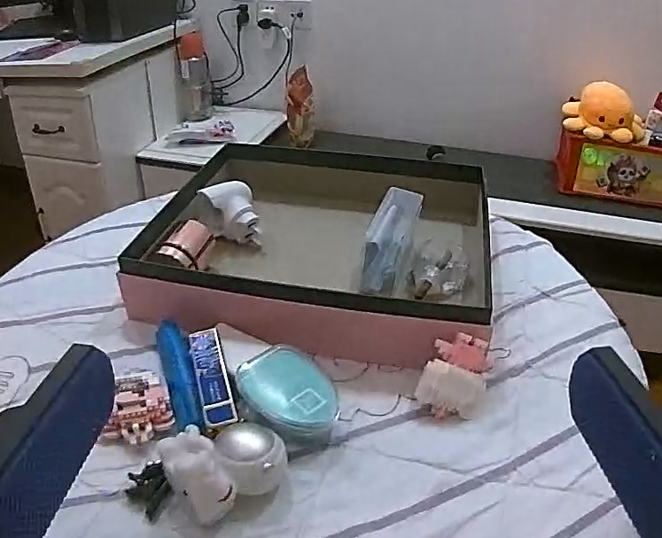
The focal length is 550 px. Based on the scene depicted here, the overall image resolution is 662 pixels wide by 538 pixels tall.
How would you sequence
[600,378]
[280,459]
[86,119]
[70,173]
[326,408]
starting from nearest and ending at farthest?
[600,378] → [280,459] → [326,408] → [86,119] → [70,173]

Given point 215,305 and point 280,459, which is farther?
point 215,305

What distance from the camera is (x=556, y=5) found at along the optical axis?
3.977 feet

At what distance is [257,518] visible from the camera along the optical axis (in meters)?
0.285

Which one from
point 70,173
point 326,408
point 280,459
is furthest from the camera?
point 70,173

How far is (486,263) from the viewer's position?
0.409m

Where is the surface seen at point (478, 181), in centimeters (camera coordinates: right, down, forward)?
(14.9, -8.7, 53.6)

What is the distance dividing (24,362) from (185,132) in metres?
1.193

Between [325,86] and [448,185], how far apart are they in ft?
3.535

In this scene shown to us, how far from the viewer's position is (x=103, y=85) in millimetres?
1193

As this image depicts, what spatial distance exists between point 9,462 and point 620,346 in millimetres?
430

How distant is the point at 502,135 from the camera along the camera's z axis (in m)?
1.450

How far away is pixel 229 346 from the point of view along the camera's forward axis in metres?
0.380

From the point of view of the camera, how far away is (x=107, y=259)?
0.493m

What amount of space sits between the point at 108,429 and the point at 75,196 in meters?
1.178

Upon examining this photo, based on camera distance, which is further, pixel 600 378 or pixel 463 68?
pixel 463 68

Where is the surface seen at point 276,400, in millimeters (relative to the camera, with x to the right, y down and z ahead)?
(-34, 81, 329)

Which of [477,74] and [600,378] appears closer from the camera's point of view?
[600,378]

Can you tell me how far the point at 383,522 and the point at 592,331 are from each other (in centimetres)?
23.5

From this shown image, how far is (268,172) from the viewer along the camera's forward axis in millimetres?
583

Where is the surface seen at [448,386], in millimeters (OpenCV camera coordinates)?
(75, 77, 340)

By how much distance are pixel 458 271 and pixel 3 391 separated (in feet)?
1.242

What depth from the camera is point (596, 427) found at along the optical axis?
0.099 metres
